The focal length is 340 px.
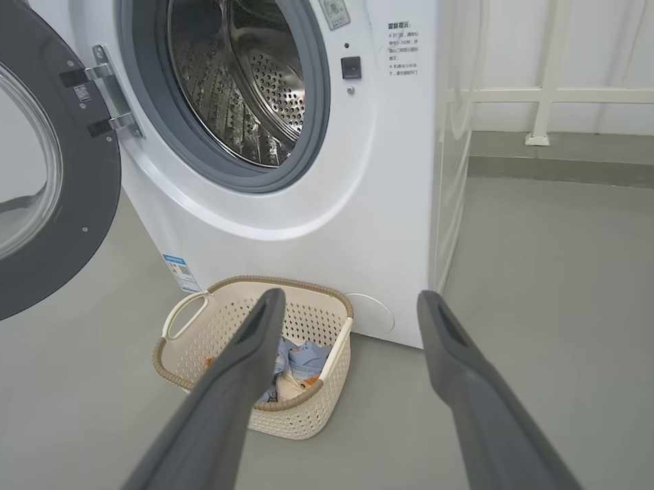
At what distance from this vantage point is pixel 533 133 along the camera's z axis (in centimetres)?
100.9

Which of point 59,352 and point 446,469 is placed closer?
point 446,469

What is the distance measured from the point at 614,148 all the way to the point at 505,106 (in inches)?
12.96

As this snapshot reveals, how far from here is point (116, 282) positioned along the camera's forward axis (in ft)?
2.944

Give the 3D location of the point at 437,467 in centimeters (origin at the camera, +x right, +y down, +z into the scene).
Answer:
(14.3, 29.0, 43.0)

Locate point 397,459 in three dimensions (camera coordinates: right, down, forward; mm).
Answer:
(93, 288, 446)

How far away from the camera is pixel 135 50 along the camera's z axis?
1.510ft

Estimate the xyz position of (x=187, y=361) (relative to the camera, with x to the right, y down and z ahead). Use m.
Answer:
(-0.225, 0.188, 0.549)

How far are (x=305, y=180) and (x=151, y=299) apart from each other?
22.17 inches

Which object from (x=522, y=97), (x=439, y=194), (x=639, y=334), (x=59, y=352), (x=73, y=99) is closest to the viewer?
(x=439, y=194)

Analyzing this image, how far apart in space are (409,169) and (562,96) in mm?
861

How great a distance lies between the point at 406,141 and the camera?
362 mm

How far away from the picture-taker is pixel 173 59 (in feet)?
1.640

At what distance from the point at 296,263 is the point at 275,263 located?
43mm

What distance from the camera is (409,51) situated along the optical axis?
0.311 m

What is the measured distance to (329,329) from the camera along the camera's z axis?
58.6cm

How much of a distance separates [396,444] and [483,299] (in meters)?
0.324

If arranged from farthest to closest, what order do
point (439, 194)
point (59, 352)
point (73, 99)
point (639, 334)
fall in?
point (59, 352) → point (639, 334) → point (73, 99) → point (439, 194)

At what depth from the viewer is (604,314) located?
0.571 meters

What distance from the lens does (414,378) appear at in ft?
1.762

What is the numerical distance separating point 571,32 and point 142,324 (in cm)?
130.3

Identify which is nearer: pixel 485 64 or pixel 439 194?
pixel 439 194
